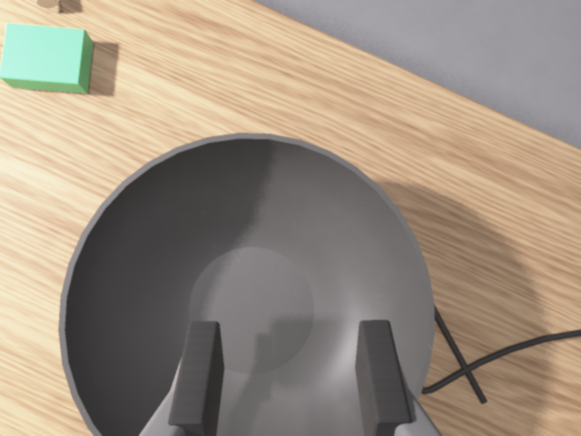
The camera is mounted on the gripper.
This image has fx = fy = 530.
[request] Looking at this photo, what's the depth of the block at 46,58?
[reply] Estimated at 306 mm.
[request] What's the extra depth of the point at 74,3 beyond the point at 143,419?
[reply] The point at 74,3 is farther by 55 mm.
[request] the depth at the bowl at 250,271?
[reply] Maybe 310 mm.
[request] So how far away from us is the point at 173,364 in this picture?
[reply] It's 298 mm away.
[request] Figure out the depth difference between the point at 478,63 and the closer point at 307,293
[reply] The point at 478,63 is 994 mm farther back.
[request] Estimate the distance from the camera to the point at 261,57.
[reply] I'd say 331 mm.
